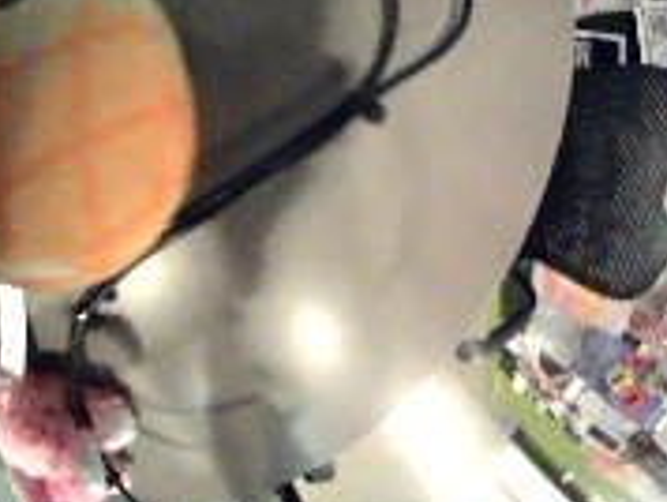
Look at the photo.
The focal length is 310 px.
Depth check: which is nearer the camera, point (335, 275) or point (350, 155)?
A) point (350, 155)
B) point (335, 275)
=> A
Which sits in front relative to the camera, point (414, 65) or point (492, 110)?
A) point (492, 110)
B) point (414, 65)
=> B
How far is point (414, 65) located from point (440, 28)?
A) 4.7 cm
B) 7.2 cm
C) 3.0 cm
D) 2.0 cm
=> C
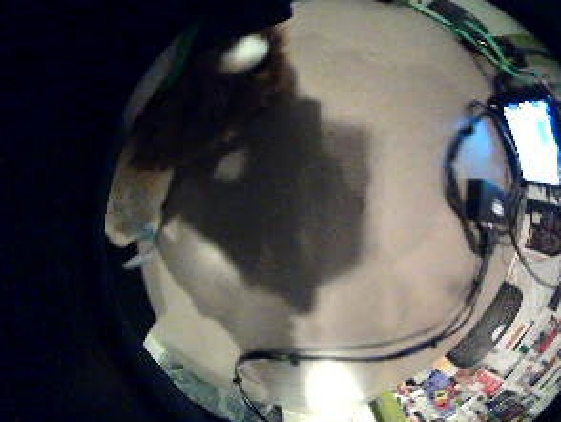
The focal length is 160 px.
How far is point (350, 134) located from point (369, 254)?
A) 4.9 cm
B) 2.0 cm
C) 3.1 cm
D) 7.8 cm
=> D
